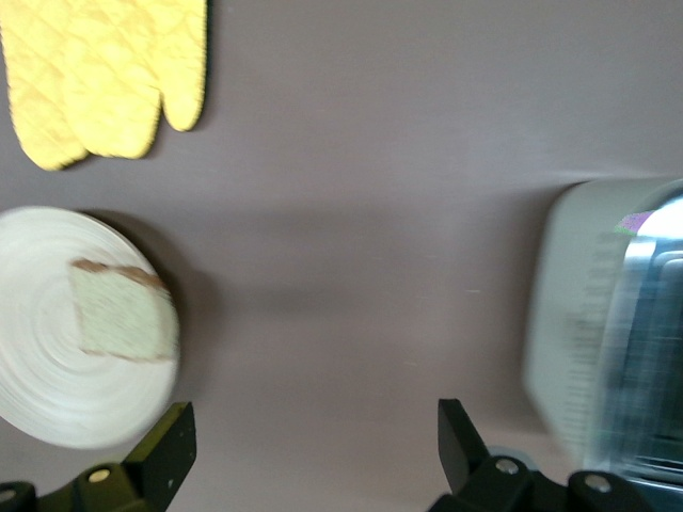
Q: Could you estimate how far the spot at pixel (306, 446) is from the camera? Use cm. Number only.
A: 51.3
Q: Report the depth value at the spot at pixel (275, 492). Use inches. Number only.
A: 20.9
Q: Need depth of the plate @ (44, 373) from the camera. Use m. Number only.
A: 0.533
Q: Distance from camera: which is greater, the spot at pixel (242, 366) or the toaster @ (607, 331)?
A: spot at pixel (242, 366)
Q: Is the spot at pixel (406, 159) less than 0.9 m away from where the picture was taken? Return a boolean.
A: True
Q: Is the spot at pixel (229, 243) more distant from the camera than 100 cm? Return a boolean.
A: False
